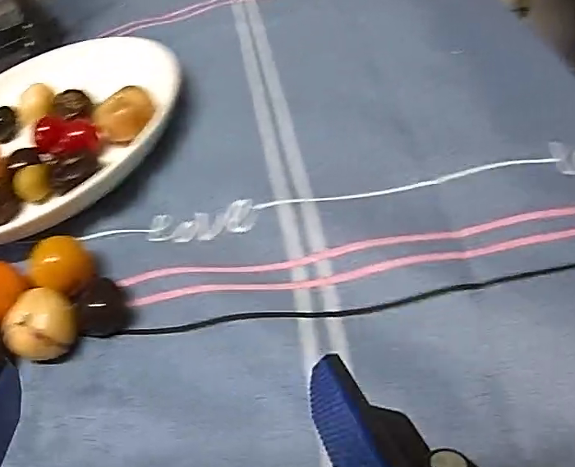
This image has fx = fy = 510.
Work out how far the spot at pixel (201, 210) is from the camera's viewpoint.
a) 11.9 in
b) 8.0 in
a
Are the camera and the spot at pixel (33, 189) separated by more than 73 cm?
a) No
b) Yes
a
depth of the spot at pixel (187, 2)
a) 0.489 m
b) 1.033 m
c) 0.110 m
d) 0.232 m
a
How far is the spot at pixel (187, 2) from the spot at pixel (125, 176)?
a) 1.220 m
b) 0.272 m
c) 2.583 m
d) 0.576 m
b
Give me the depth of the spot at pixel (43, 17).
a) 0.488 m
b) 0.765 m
a
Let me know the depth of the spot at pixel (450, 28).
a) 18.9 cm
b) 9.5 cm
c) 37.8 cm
c
